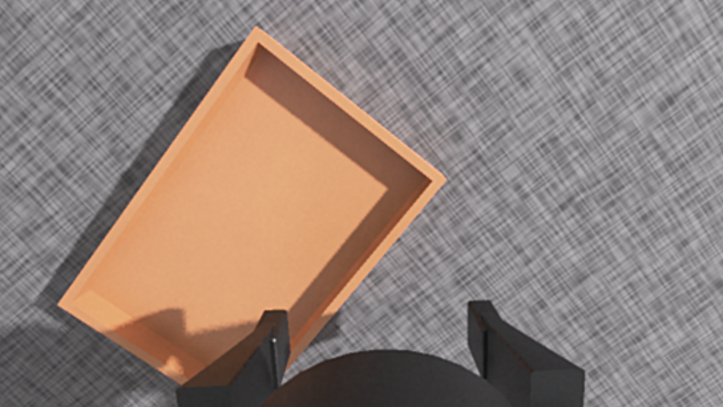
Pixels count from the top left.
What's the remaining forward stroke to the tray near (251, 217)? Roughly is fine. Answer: 4 cm along the approach axis.
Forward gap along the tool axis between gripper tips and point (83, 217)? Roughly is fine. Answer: Around 4 cm to go.
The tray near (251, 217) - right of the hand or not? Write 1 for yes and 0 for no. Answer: 0
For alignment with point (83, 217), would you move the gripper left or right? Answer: Pretty sure it's left.
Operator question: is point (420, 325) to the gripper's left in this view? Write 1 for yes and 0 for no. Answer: 0
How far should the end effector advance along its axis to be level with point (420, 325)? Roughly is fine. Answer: 4 cm in the pointing direction.
